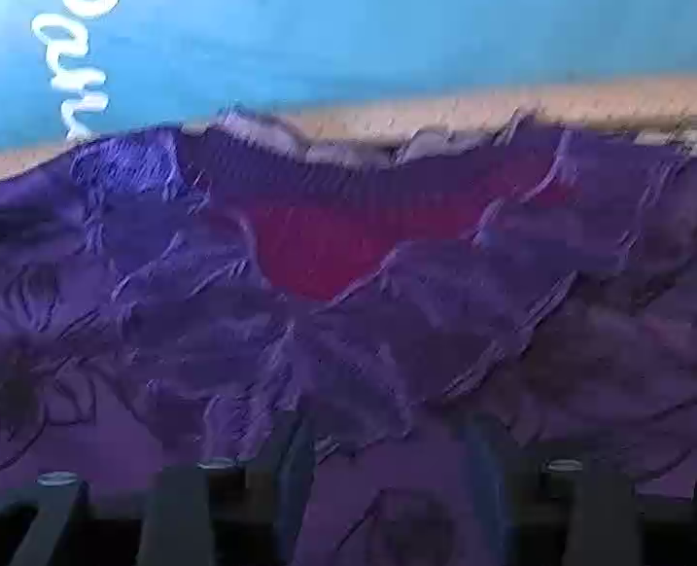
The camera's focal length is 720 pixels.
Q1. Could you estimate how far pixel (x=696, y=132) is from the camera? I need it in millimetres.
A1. about 332 mm

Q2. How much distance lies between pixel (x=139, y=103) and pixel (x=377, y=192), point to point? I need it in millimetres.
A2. about 196 mm

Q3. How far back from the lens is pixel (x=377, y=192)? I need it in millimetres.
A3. about 312 mm

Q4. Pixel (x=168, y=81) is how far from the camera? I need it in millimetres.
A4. about 416 mm

